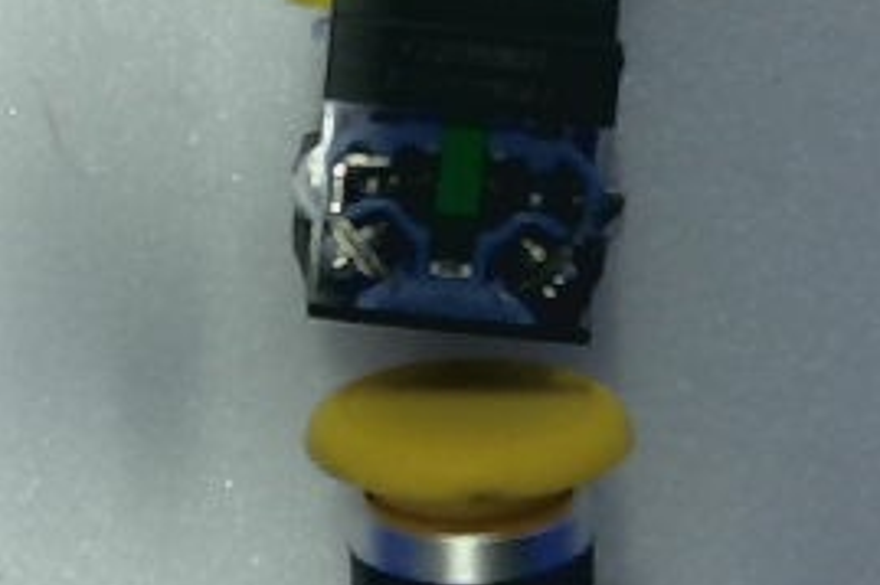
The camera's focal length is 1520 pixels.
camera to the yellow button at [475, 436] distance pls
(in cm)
about 17.6 cm
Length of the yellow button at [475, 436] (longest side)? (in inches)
about 1.5 in
